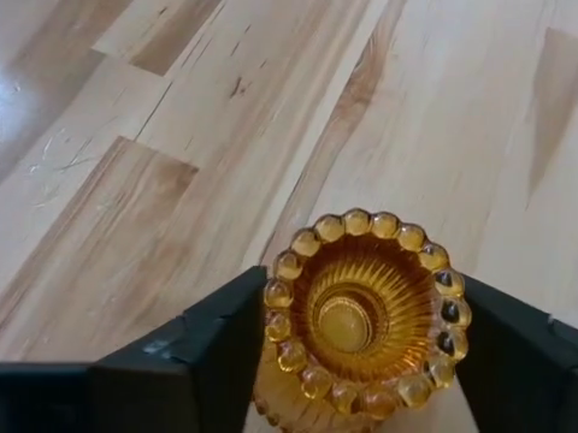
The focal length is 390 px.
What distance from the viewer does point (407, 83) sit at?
0.21 meters

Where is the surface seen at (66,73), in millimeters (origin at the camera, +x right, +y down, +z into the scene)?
(-116, -75, 211)

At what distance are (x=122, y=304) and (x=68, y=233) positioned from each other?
0.139 feet

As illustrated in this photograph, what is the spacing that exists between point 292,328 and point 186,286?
0.10 meters

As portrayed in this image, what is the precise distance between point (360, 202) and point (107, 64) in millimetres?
153

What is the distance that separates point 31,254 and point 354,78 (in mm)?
179

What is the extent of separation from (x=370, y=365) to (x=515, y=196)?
14.7cm

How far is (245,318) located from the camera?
0.08 meters

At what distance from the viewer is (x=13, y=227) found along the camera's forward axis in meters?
0.18

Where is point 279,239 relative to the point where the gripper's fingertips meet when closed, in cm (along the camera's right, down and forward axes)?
(-2.1, -0.9, 7.1)

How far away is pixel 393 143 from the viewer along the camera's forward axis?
199 millimetres

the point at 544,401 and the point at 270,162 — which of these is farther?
the point at 270,162

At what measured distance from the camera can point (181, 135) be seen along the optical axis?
0.20 meters

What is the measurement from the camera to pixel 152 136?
0.20m

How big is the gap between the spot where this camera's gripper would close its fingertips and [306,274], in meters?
0.03

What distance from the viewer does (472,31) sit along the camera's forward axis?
0.751 ft

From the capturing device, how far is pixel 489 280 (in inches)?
6.84

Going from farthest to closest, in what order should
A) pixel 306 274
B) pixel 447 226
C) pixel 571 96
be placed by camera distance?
1. pixel 571 96
2. pixel 447 226
3. pixel 306 274

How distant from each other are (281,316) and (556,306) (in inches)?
6.17

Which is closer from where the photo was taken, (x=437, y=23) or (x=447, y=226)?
(x=447, y=226)

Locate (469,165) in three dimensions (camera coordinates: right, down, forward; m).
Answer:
(0.093, -0.026, 0.196)

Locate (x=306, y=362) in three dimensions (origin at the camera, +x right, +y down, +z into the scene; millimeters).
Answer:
(4, 29, 78)

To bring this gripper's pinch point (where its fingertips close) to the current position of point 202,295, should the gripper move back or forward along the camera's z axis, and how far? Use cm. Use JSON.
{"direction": "forward", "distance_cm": 6.1}

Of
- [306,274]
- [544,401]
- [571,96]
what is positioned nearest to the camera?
[544,401]

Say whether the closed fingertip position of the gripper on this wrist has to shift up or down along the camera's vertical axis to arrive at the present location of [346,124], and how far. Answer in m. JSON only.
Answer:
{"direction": "up", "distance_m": 0.068}

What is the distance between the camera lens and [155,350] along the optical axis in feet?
0.20
